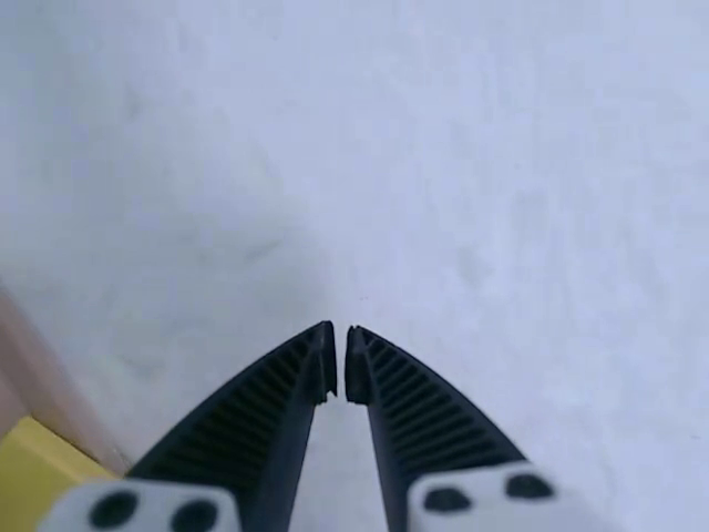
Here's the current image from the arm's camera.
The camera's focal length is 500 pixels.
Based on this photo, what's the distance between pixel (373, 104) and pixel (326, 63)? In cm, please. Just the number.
1.6

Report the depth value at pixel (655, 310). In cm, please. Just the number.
13.5

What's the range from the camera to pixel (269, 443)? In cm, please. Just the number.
8.9

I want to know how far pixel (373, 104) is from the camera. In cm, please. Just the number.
12.7

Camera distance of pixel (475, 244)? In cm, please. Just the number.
13.4

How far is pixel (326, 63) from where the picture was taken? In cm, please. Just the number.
12.6

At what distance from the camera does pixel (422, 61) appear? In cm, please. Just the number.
12.4

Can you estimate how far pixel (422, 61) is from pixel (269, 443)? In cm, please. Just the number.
9.5

